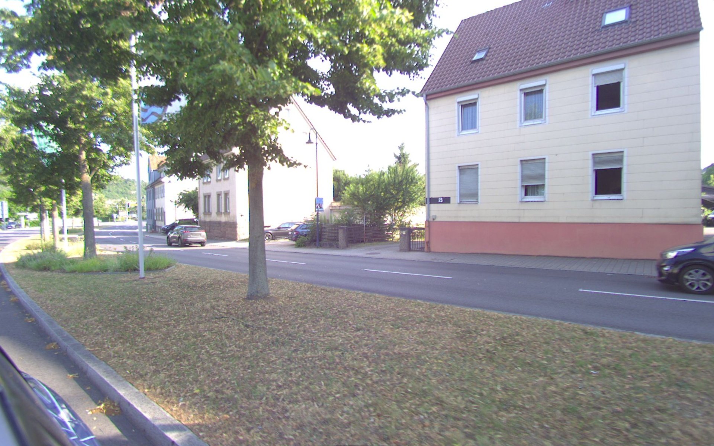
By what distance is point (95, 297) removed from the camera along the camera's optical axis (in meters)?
7.08

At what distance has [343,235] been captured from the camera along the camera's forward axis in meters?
20.5

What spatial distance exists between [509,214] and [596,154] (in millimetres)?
3540

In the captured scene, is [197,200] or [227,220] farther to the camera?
[197,200]

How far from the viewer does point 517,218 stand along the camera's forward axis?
1461cm

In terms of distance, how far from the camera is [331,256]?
17.7 m

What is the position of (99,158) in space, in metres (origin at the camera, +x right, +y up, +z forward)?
(-9.11, 2.24, 13.43)

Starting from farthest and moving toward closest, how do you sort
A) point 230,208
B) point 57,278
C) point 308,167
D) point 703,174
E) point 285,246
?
1. point 230,208
2. point 285,246
3. point 703,174
4. point 57,278
5. point 308,167

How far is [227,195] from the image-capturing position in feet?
103

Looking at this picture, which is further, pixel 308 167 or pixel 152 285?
pixel 152 285

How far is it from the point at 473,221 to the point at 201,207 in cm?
2844

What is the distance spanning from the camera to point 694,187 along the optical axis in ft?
37.3

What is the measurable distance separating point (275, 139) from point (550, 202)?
12.4 metres

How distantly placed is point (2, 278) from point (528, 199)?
17756 millimetres

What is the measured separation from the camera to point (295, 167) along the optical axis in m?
5.00

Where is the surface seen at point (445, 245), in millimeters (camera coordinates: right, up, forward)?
(4160, -1001, 16476)

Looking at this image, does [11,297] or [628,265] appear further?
[628,265]

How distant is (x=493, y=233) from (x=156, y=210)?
52919mm

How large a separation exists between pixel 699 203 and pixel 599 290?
6.52 meters

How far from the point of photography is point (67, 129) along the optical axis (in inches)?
523

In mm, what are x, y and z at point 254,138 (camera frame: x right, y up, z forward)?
(-1215, 1025, 4665)

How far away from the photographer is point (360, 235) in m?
22.7

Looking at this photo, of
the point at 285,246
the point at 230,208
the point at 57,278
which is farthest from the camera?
the point at 230,208
